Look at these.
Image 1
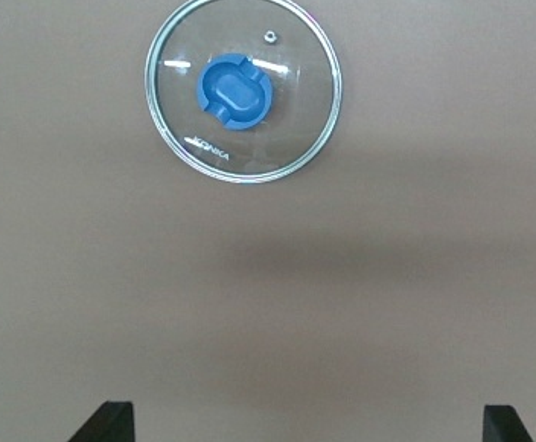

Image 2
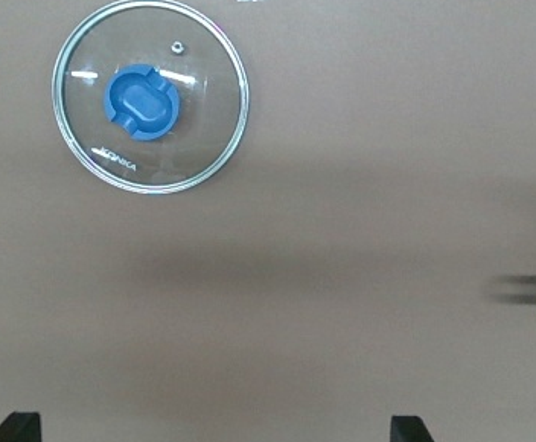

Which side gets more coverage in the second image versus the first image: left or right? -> right
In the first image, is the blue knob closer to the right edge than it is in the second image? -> yes
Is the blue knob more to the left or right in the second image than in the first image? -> left
